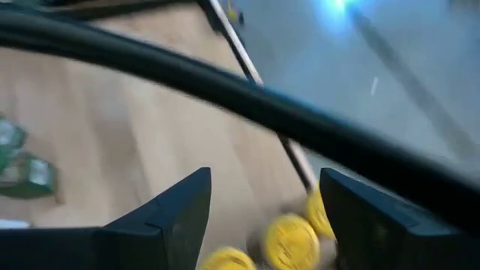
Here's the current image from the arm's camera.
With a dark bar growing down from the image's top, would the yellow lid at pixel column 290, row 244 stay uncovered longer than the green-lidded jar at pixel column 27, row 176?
yes
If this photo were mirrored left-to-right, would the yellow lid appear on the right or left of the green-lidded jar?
left
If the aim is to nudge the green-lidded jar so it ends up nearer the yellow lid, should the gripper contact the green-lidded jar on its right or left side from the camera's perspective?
left
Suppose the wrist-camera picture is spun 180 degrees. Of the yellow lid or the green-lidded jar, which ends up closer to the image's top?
the yellow lid
